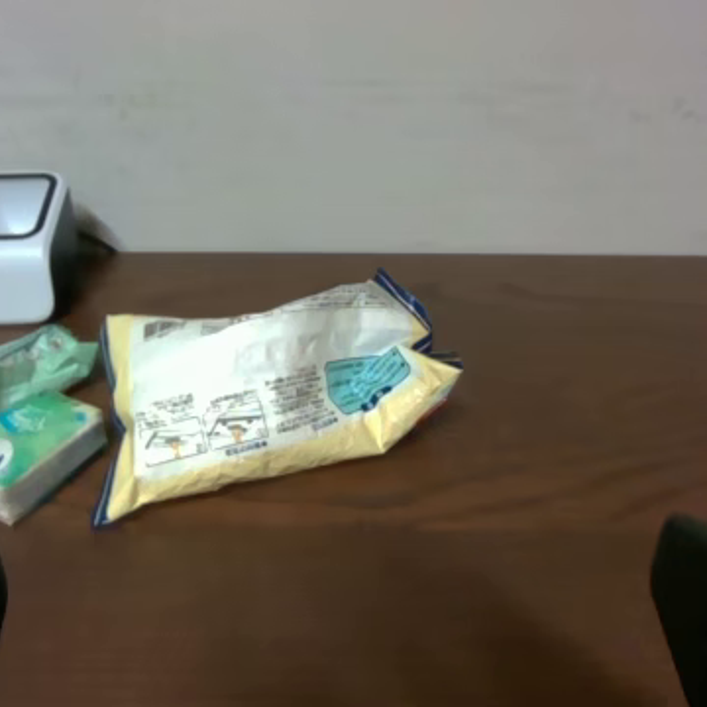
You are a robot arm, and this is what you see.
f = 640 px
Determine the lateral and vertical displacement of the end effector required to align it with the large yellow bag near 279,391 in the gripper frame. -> Left 0.8 inches / down 3.4 inches.
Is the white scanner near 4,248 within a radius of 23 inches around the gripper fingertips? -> Yes.
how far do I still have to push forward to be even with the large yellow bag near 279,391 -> 8.7 inches.
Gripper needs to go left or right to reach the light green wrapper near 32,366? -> Left.
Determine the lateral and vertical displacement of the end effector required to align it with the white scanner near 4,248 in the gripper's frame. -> Left 9.1 inches / down 2.1 inches.
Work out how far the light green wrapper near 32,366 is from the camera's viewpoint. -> 15.4 inches.
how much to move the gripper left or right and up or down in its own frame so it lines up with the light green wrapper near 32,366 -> Left 7.0 inches / down 3.9 inches.
